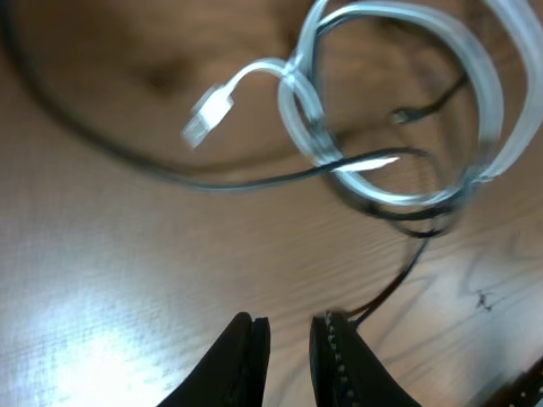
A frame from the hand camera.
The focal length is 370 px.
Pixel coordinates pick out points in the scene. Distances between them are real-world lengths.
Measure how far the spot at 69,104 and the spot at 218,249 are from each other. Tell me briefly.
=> Roughly 10.8 centimeters in a straight line.
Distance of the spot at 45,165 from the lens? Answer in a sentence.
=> It's roughly 17.4 centimeters from the lens.
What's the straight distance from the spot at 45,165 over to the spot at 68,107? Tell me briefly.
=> About 2.9 centimeters apart.
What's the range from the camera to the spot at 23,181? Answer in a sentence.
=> It's roughly 17.0 centimeters from the lens.
